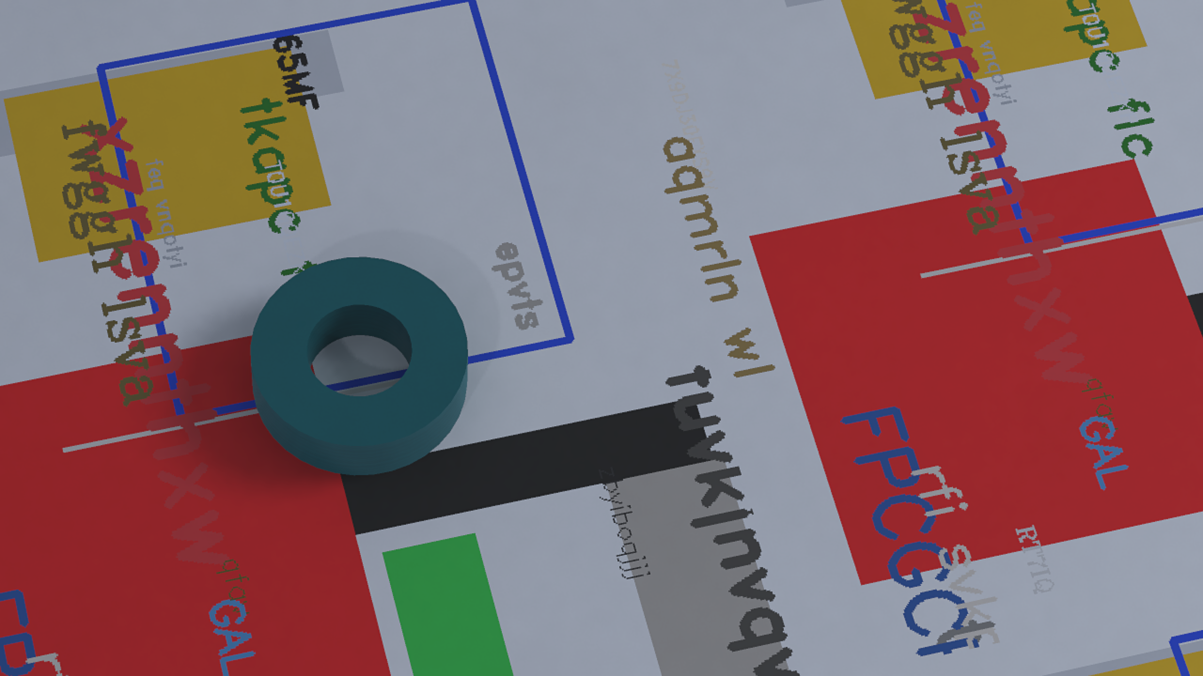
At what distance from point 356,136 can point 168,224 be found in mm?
67

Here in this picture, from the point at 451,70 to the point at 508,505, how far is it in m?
0.158

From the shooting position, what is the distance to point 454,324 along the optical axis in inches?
45.57

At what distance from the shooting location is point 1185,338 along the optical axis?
118.9cm

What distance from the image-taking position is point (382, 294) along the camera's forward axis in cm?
116.2

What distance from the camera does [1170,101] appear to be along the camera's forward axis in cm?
123.2

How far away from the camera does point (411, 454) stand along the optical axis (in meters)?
1.150

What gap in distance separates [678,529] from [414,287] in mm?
110

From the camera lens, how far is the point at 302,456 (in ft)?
3.776

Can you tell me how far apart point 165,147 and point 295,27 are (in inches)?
2.42

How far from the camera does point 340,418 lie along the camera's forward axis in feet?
3.739

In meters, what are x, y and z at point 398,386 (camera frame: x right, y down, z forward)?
(-0.061, 0.015, 1.146)

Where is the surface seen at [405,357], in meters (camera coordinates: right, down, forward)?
(-0.061, 0.006, 1.172)

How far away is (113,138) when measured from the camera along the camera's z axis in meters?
1.207

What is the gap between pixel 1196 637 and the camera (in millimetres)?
1138

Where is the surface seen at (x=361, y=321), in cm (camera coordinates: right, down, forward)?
(-7.4, -0.5, 116.8)

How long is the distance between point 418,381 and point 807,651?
0.468 feet

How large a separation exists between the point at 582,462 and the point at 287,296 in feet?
0.340
